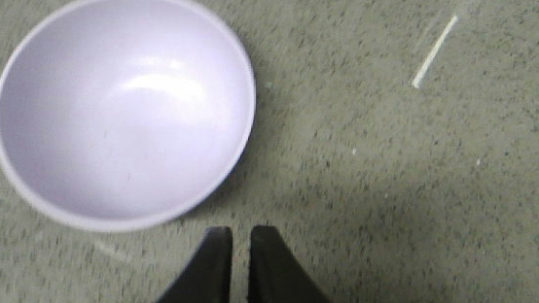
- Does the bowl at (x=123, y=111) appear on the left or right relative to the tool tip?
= left
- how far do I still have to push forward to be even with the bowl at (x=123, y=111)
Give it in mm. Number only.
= 185
